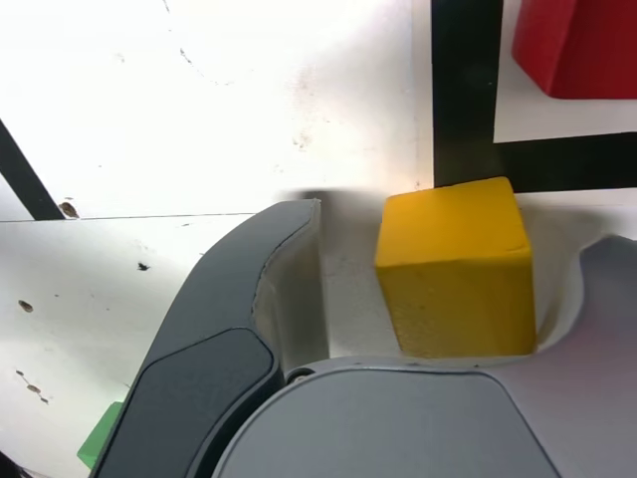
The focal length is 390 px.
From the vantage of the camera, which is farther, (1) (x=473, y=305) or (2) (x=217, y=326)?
(1) (x=473, y=305)

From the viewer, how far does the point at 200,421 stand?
2.38 inches

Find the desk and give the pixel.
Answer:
[198,120]

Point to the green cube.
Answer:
(101, 442)

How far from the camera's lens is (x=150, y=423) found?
0.202 ft

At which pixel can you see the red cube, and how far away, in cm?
[577, 51], 7.3 cm

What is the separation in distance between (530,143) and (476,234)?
3.9 centimetres

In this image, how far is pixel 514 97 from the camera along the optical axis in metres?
0.112

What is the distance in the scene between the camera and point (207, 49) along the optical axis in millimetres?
123

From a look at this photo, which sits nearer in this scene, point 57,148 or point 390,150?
point 390,150

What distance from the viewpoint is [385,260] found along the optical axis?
0.107 metres

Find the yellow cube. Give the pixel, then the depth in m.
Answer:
[456, 267], 0.100 m

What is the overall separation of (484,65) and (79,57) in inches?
5.27

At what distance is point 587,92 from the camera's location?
78 mm

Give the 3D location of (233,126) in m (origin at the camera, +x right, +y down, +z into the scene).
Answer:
(-0.029, -0.040, 0.137)

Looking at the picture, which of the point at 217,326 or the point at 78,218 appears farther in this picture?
the point at 78,218

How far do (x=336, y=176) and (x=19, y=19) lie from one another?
0.397 feet

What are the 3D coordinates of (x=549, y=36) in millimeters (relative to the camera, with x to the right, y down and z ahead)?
(48, -42, 79)

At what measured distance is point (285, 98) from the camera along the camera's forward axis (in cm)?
12.7

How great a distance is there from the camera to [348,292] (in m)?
0.171

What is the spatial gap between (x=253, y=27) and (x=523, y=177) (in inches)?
3.82
